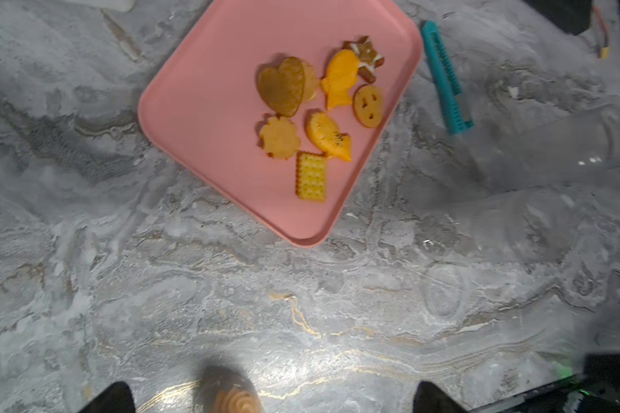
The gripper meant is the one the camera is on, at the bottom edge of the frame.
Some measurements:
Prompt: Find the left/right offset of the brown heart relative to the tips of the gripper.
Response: 0.2 inches to the right.

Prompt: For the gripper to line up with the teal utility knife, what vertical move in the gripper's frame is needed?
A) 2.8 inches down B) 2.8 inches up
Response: B)

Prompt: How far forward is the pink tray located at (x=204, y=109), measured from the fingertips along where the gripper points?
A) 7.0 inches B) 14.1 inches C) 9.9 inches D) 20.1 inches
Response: C)

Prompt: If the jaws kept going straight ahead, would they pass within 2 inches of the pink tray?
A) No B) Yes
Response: A)

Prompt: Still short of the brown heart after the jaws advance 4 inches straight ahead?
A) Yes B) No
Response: A)

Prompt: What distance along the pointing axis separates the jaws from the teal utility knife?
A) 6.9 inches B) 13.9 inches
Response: B)

